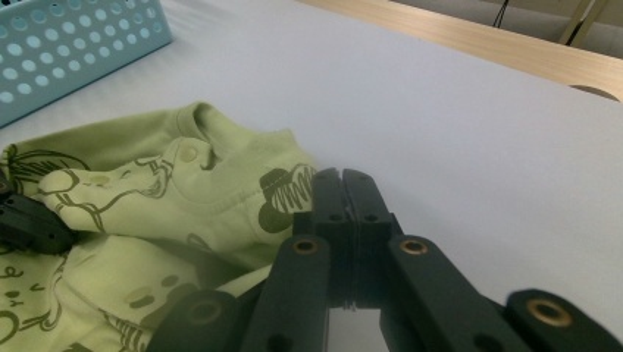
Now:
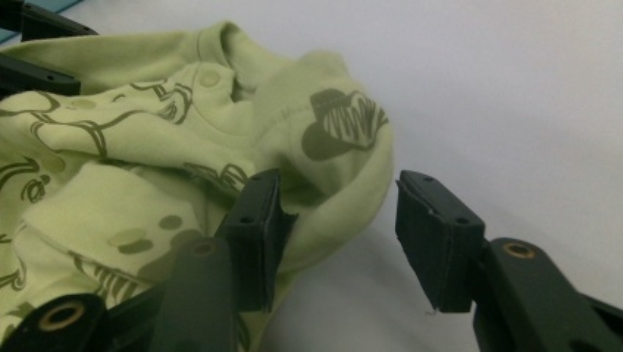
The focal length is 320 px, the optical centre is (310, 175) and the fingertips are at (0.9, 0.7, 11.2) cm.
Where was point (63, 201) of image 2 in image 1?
[96, 269]
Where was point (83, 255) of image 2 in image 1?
[106, 311]
